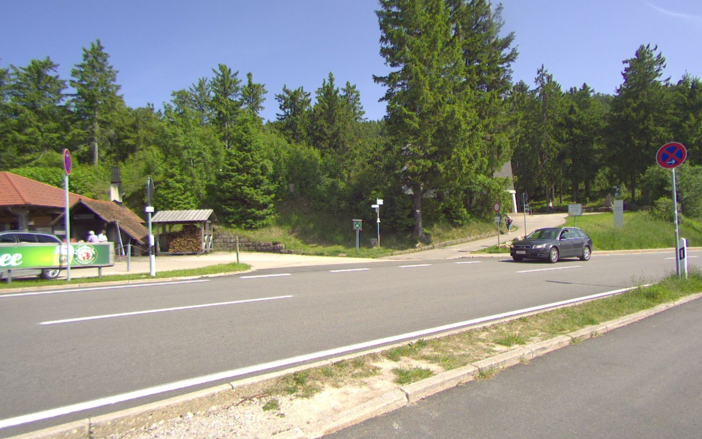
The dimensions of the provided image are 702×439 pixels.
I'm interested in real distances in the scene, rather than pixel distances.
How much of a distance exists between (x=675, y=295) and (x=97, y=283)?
12467 mm

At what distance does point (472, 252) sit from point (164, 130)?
24.0 meters

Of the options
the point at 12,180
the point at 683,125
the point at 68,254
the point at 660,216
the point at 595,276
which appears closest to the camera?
the point at 68,254

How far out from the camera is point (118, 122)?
2464 inches

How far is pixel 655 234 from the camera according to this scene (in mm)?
33302

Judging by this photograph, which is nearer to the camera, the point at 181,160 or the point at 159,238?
the point at 159,238

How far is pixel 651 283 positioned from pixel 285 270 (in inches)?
364

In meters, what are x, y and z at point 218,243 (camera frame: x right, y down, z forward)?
(-9.48, 1.64, 28.50)

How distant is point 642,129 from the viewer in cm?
5561

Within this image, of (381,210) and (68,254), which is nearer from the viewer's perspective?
(68,254)

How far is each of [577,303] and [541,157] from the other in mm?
62376

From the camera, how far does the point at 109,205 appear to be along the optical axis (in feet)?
89.3

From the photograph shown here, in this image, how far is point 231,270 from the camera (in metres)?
11.9

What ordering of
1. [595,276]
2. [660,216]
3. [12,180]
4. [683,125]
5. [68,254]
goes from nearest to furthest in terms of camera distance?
[68,254] → [595,276] → [12,180] → [660,216] → [683,125]

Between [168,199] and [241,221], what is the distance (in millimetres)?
5634

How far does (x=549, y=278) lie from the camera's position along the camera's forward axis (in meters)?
10.4

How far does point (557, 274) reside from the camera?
1122 cm

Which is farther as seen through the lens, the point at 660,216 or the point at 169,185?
the point at 660,216

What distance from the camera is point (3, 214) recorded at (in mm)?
25369

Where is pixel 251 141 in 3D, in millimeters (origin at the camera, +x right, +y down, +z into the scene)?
(-7651, -5691, 30560)

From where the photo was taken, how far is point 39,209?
24.9 meters

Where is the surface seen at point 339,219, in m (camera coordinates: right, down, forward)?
(-0.86, 0.02, 29.76)

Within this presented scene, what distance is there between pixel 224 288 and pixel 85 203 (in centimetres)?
2169
